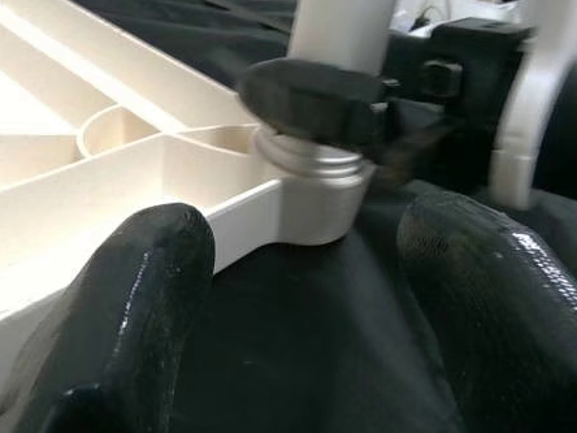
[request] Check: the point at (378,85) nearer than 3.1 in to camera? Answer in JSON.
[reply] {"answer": false}
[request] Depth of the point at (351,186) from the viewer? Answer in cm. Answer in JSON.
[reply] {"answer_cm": 19.8}
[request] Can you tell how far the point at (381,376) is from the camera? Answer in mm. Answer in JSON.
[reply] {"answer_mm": 172}
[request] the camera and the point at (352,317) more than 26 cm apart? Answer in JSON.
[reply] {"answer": false}
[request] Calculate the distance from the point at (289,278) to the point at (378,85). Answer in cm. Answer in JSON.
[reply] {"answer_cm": 8.3}
